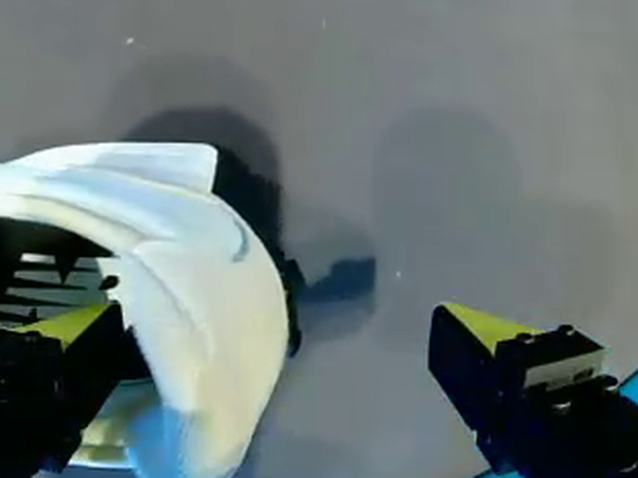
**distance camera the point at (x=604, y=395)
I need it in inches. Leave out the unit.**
2.7

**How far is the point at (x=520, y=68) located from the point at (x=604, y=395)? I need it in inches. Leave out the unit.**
7.2

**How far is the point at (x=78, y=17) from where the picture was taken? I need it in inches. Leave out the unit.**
5.3

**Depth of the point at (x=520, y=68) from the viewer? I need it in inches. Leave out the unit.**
7.8

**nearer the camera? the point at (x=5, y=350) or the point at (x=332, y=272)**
point at (x=5, y=350)

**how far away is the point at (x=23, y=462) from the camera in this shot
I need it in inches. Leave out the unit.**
2.1

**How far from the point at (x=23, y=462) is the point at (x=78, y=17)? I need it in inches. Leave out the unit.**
6.3

